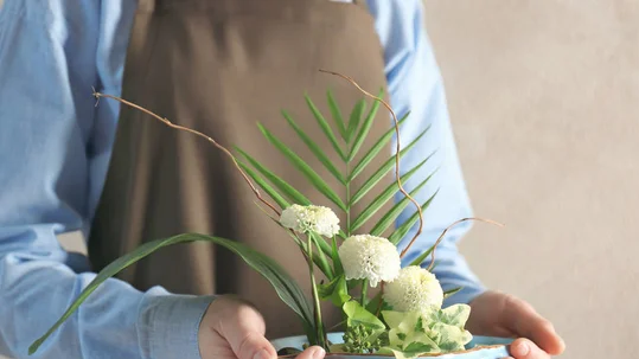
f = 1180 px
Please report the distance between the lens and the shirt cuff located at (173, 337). ~128.7 cm.
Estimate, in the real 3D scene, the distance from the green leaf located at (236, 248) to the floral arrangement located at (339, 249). ~11.0 cm.
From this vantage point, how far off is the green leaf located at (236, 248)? ~121.9 cm.
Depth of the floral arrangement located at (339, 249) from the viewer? ~124.7 cm.
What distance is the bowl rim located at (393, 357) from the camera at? ~115.8 cm.
